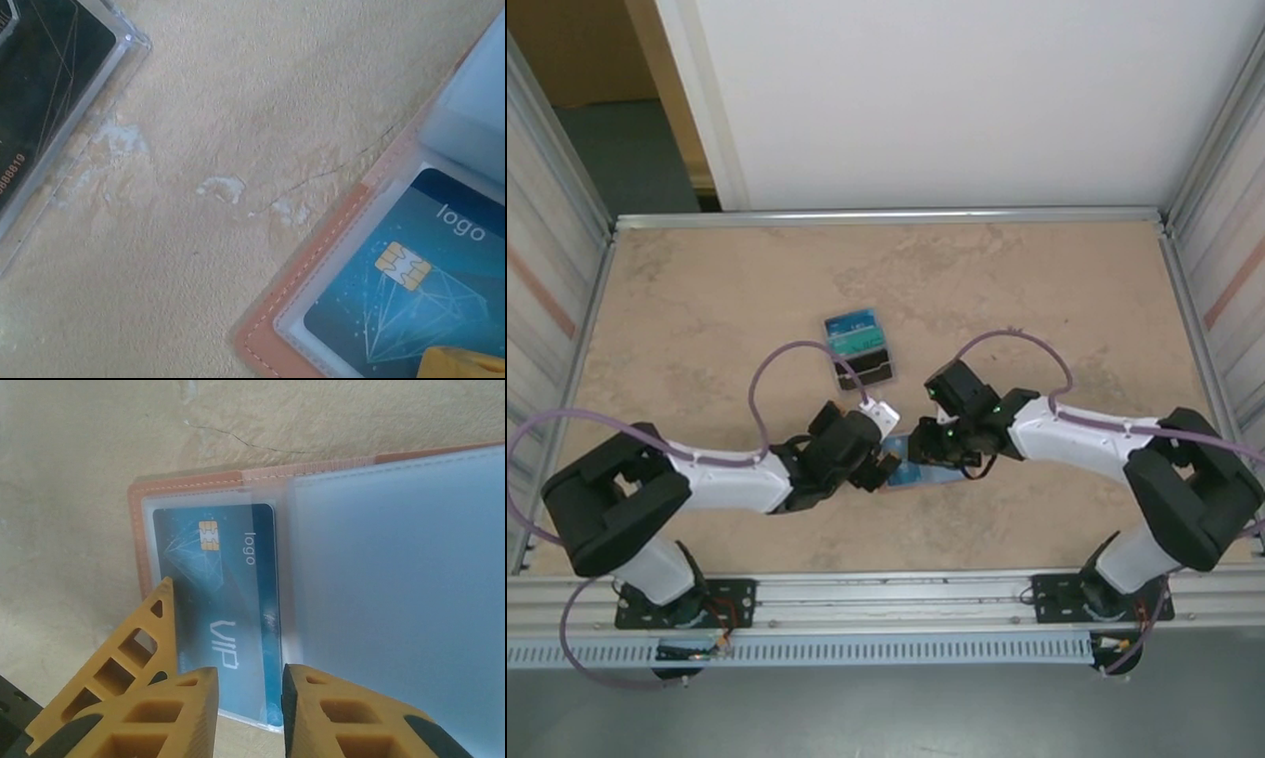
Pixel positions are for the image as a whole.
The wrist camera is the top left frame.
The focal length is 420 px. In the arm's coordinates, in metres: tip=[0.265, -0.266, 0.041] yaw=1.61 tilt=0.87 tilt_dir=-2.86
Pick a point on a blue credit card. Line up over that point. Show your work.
Blue credit card: pixel (400, 306)
Where the gripper would land: (228, 372)
Error right in the image ≈ 0.045 m
Error up in the image ≈ 0.015 m
Image right, in the arm's axes = (cos(yaw), sin(yaw)) = (cos(1.61), sin(1.61)) = (-0.039, 0.999)
Image up, in the arm's axes = (-sin(yaw), cos(yaw)) = (-0.999, -0.039)
Move = error right × image right + error up × image up = 0.045 × (-0.039, 0.999) + 0.015 × (-0.999, -0.039) = (-0.017, 0.044) m
Goal = tip + move = (0.265, -0.266) + (-0.017, 0.044) = (0.248, -0.222) m
Distance to move = √((-0.017)² + 0.044²) = 0.047 m
Already lined up (within 0.02 m)? 0.047 ≥ 0.02, so no
